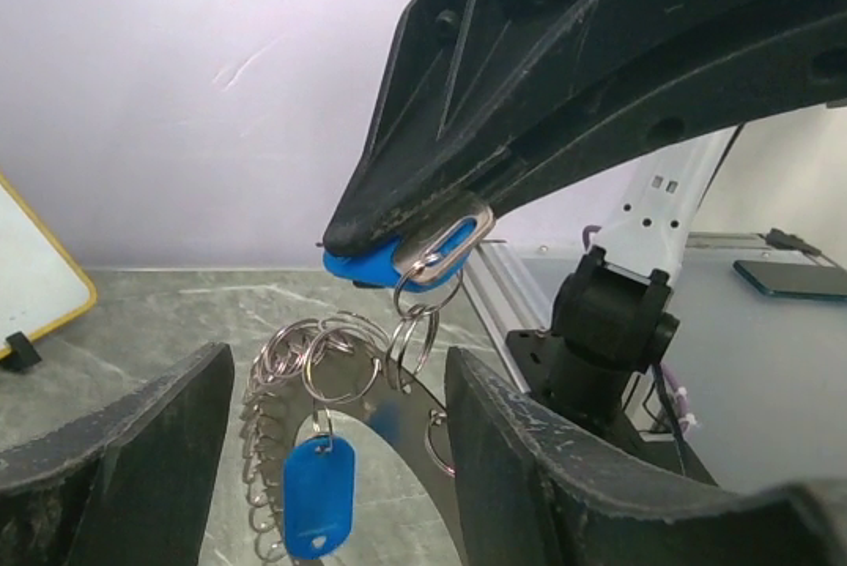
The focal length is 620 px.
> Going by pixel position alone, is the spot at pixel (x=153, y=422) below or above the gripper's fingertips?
below
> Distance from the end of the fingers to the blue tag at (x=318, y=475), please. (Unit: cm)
approximately 3.5 centimeters
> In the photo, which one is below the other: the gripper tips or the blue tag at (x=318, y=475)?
the blue tag at (x=318, y=475)
